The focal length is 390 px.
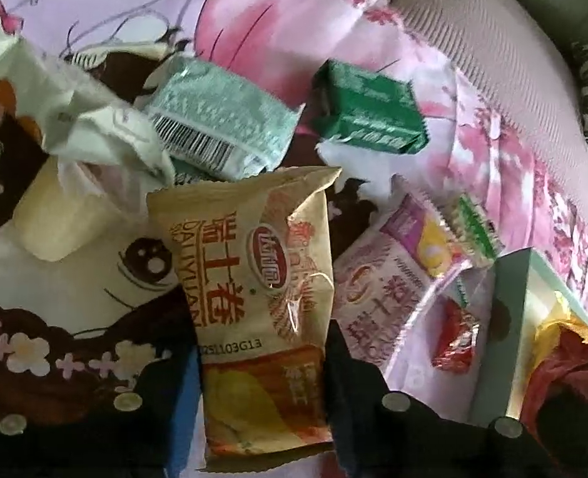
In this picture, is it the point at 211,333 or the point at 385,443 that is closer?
the point at 385,443

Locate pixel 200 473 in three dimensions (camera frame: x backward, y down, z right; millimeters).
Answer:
(-130, 94, -35)

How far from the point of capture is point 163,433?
70 millimetres

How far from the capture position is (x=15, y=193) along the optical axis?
0.407 ft

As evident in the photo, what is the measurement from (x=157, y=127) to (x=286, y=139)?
0.056m

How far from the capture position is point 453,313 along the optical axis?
211mm

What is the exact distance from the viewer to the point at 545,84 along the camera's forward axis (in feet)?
1.508

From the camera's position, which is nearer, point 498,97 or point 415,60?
point 415,60

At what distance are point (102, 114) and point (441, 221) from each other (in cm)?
16.5

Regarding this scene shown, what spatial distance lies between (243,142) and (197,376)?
93 mm

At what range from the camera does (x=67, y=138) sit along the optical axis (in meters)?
0.085

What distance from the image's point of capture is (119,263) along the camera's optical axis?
0.140 meters

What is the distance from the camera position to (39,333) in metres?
0.116

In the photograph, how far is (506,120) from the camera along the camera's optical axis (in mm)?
369

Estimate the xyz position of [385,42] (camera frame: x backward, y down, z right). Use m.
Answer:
(-0.264, -0.150, 0.073)

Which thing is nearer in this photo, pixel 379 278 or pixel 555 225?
pixel 379 278

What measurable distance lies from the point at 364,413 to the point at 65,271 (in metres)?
0.117

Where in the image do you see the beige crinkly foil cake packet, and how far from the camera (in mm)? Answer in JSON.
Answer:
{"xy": [258, 296], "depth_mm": 106}
